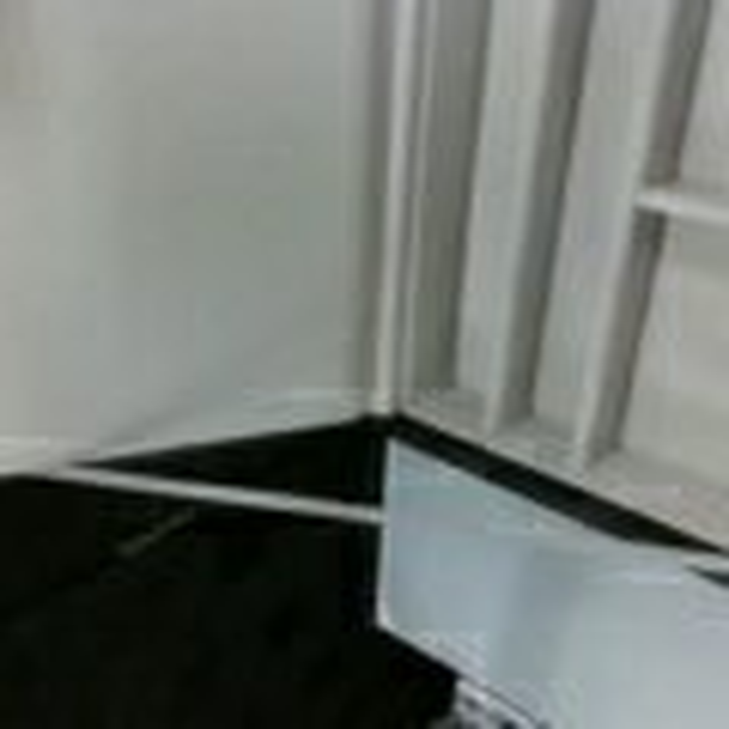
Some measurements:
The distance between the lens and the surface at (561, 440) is 11 inches.
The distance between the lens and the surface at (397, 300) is 10 inches.
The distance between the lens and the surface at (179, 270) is 9 inches.
